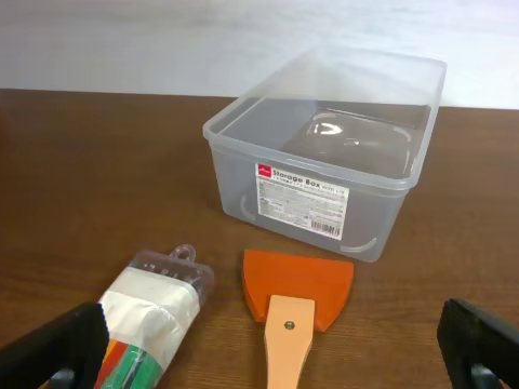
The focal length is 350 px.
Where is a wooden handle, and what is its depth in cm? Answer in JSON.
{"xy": [290, 311], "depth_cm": 25.6}
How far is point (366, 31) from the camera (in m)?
0.536
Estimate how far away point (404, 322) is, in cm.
26.8
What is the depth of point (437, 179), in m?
0.422
